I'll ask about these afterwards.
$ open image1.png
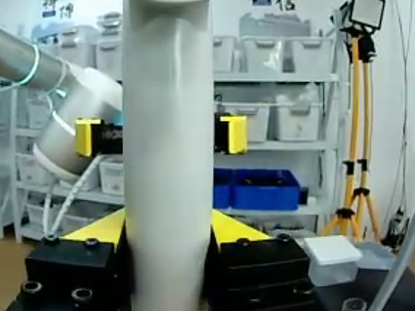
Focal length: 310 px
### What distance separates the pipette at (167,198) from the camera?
8 centimetres

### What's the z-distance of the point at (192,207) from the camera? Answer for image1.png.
8 centimetres

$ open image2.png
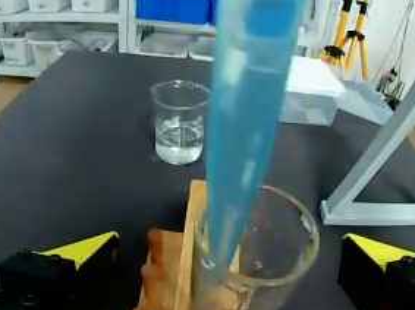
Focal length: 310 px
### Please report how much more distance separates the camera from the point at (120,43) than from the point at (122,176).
142 centimetres

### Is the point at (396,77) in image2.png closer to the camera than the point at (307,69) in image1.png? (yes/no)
No

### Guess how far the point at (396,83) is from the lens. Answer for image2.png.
220 centimetres

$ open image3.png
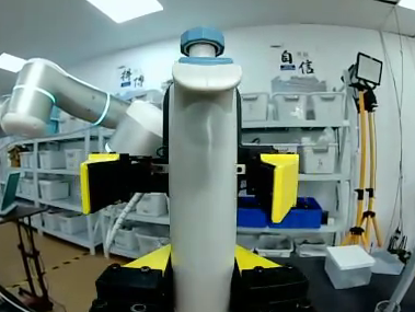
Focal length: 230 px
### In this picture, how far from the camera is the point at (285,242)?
200 centimetres

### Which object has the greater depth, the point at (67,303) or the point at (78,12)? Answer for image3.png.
The point at (78,12)

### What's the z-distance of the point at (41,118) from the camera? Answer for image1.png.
207 centimetres

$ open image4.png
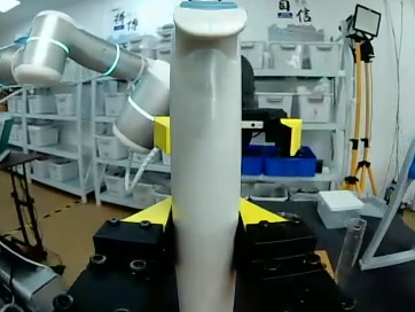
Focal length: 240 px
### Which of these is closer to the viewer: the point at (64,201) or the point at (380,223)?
The point at (380,223)

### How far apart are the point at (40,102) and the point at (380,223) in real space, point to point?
331 centimetres

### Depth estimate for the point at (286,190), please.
217 centimetres

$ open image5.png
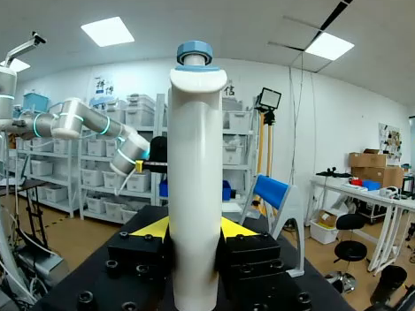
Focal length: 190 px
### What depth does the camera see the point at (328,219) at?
189 centimetres

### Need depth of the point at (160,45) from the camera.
235 centimetres

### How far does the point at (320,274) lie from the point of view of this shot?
39 centimetres

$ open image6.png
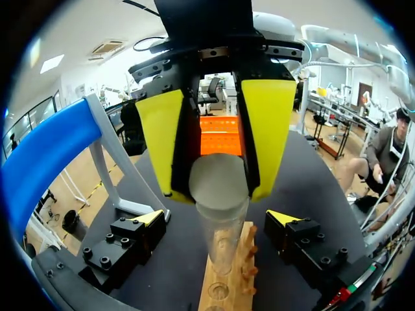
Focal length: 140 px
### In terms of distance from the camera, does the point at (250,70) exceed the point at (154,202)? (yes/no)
No

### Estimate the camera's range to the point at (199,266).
19 centimetres

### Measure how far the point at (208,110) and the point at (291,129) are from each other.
219 centimetres

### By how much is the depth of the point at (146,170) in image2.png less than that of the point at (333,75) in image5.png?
236 centimetres

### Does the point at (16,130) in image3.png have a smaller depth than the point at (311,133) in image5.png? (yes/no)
Yes

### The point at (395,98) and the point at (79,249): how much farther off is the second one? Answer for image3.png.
41 centimetres

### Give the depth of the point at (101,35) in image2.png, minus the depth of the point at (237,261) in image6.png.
171 centimetres

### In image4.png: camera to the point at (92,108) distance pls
223 centimetres

